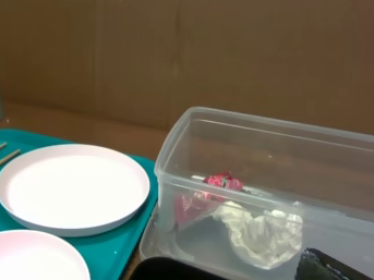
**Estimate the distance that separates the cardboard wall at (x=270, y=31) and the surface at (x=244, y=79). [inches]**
3.2 in or so.

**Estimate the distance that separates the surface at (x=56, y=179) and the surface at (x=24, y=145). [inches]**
4.7 in or so.

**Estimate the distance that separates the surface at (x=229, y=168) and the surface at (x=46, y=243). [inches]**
10.4 in or so.

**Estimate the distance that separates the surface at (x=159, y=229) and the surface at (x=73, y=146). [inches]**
8.5 in or so.

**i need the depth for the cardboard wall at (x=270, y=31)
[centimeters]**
That's 55.5 cm.

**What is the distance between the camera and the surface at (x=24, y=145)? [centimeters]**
51.3 cm.

